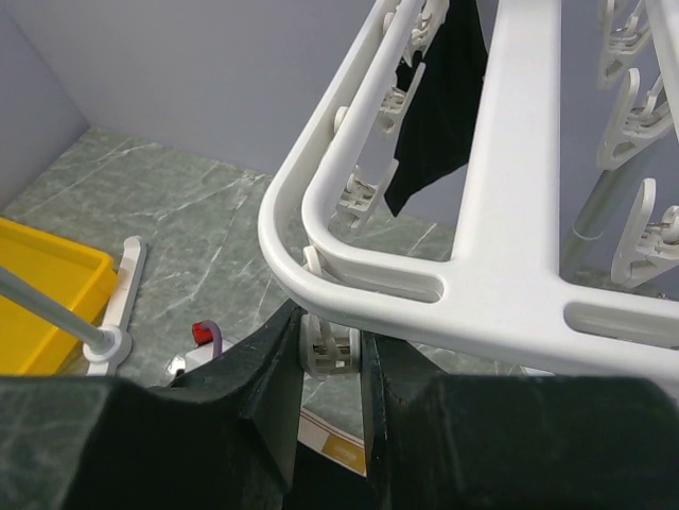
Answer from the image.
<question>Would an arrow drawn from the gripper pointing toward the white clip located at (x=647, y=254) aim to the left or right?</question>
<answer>right</answer>
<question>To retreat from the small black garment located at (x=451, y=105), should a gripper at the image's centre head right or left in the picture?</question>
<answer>left</answer>
